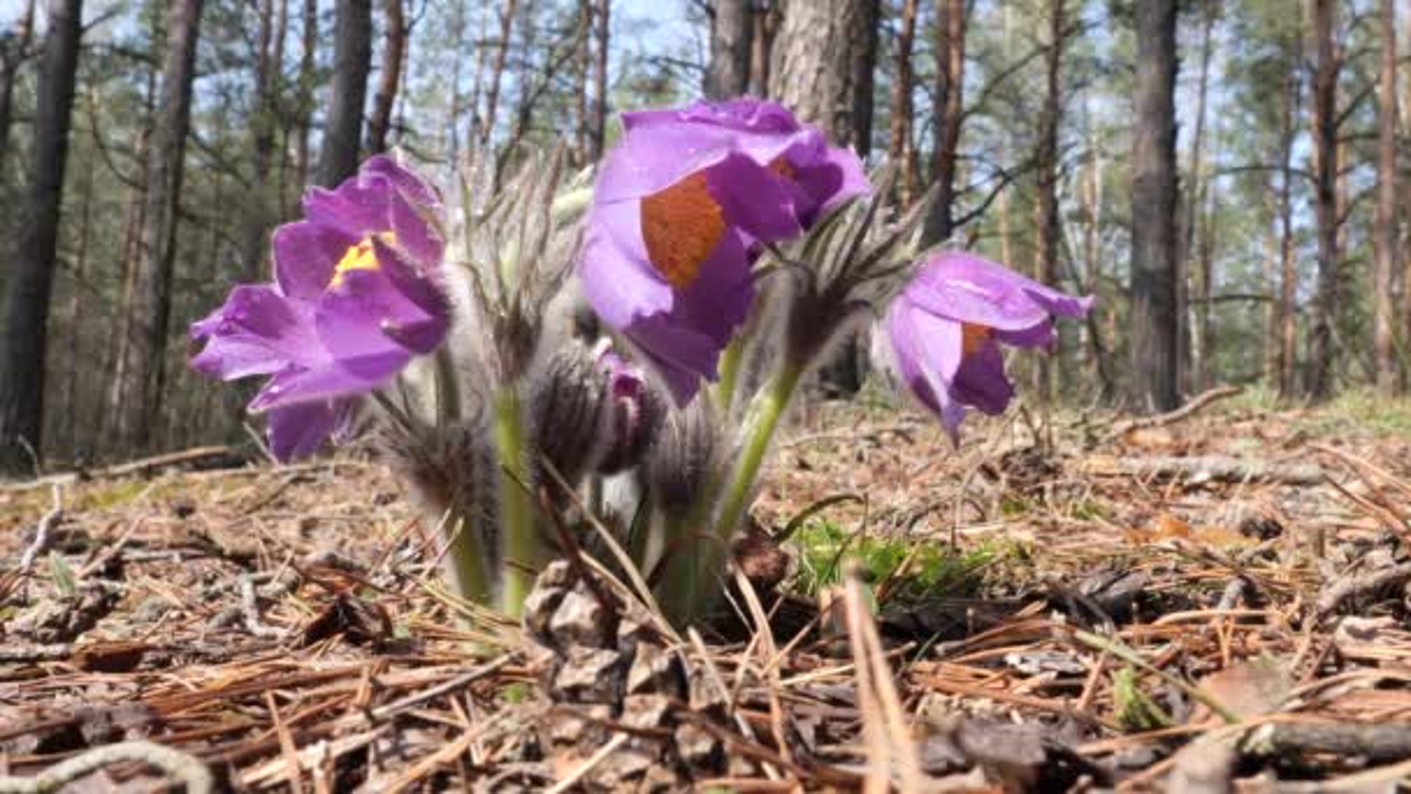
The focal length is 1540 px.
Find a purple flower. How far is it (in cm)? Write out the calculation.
Pixel: (335, 305)
Edge pixels: (261, 412), (423, 182)
Size in pixels = sqrt((423 - 261)^2 + (412 - 182)^2) = 281 px
Actual size: about 6.1 cm
Depth = focal length * actual size / size in pixels = 1540 * 6.1 / 281 = 33.4 cm
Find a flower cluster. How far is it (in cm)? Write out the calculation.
Pixel: (660, 344)
Edge pixels: (193, 365), (1084, 302)
Size in pixels = sqrt((1084 - 193)^2 + (365 - 302)^2) = 893 px
Actual size: about 19.7 cm
Depth = focal length * actual size / size in pixels = 1540 * 19.7 / 893 = 34.0 cm
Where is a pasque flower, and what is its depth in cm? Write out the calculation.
Pixel: (702, 224)
Edge pixels: (623, 333), (783, 110)
Size in pixels = sqrt((783 - 623)^2 + (333 - 110)^2) = 274 px
Actual size: about 5.8 cm
Depth = focal length * actual size / size in pixels = 1540 * 5.8 / 274 = 32.6 cm
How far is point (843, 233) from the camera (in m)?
0.348
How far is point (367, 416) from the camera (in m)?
0.346
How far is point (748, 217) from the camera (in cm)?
32.4
